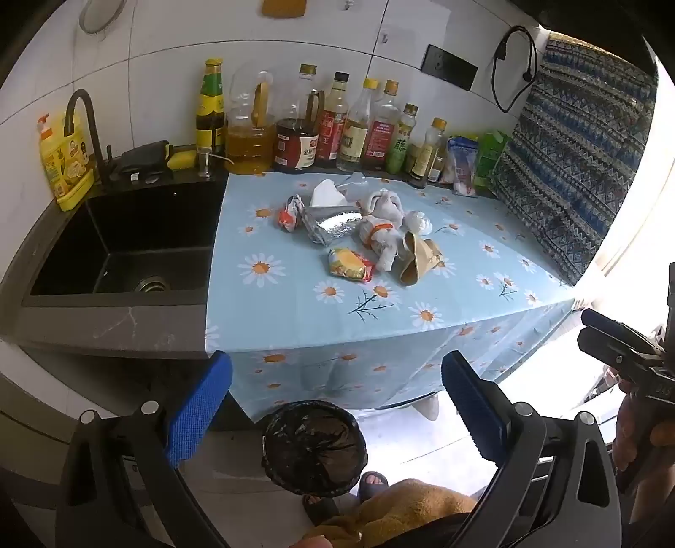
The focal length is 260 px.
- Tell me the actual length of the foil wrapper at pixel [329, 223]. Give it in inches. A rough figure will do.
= 3
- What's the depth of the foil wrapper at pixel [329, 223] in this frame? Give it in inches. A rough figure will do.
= 15
